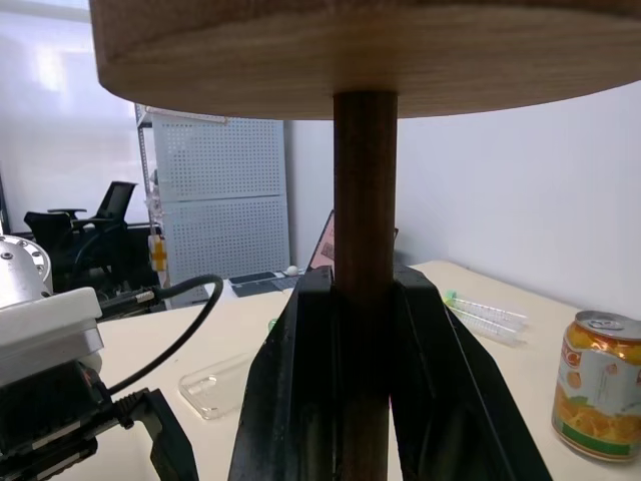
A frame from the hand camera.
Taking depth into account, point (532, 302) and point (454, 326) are 68 centimeters apart.
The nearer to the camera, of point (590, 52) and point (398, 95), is point (590, 52).
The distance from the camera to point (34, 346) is 14 centimeters.
